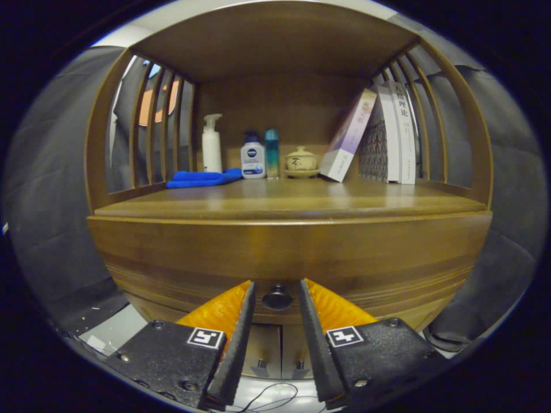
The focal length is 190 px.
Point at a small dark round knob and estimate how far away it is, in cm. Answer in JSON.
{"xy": [278, 299], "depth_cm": 12.5}
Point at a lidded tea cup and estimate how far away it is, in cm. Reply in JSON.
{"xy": [301, 162], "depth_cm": 39.4}
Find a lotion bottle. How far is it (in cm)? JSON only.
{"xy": [252, 156], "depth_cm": 44.2}
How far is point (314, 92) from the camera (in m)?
0.408
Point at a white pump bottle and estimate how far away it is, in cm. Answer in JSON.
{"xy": [212, 143], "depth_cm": 40.5}
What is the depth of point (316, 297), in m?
0.107
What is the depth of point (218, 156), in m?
0.422
